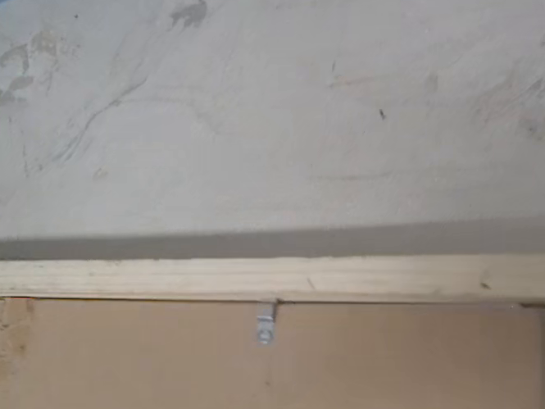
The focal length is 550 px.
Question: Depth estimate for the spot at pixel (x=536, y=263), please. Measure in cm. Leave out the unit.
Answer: 19.1

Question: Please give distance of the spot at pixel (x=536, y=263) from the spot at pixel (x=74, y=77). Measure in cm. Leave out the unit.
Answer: 27.3

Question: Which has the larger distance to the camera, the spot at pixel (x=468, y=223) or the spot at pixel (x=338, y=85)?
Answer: spot at pixel (x=338, y=85)

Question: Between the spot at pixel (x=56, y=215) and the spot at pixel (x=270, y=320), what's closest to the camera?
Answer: spot at pixel (x=270, y=320)

